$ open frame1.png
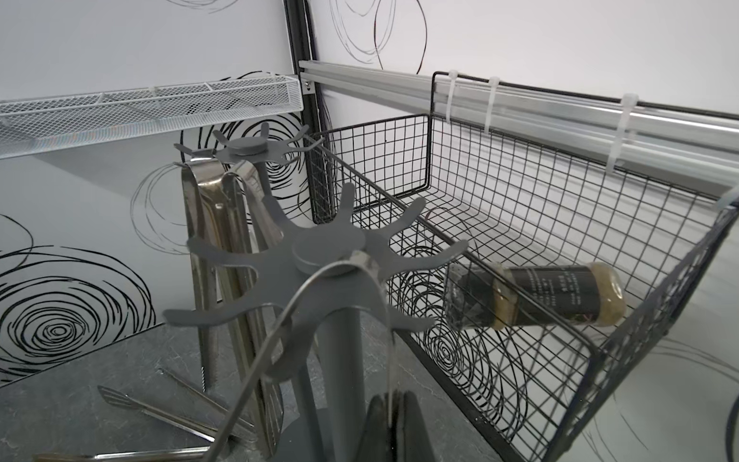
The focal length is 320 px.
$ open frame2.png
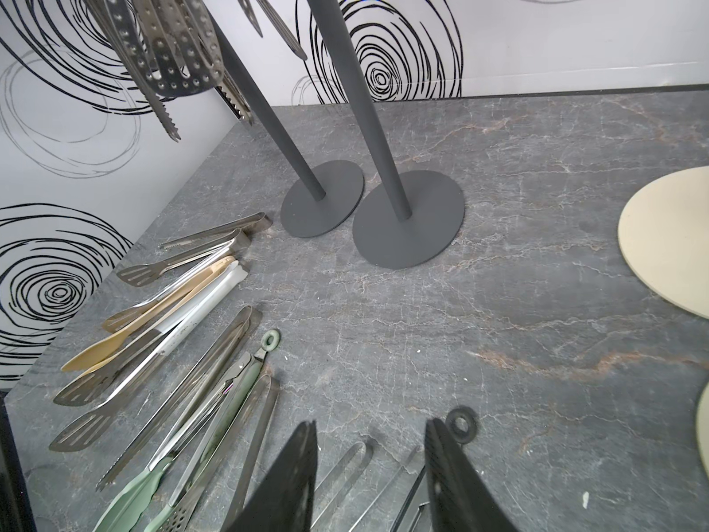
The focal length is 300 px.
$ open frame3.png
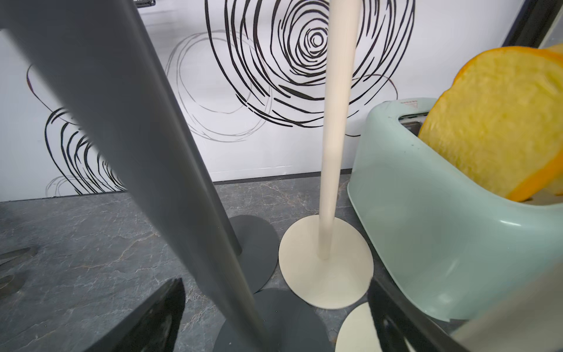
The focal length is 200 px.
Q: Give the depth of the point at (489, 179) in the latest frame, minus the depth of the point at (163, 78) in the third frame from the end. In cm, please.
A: -41.1cm.
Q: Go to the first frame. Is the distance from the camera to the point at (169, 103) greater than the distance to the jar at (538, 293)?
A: Yep.
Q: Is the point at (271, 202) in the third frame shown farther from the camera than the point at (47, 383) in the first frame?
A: Nope.
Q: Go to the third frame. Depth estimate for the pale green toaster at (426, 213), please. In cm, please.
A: About 19.0cm.
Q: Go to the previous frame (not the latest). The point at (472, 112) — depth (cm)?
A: About 40.7cm.
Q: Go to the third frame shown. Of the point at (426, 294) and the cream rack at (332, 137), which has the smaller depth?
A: The cream rack at (332, 137).
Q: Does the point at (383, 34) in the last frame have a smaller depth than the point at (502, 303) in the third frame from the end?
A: Nope.
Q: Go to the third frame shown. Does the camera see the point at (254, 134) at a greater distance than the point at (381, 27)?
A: Yep.
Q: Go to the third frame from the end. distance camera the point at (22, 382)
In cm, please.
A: About 58.4cm.
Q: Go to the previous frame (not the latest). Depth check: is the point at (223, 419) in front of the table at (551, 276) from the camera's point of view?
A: Nope.
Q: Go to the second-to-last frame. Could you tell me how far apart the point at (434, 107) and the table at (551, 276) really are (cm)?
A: About 30.6cm.
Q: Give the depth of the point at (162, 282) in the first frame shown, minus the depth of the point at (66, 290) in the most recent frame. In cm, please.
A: 40.1cm.
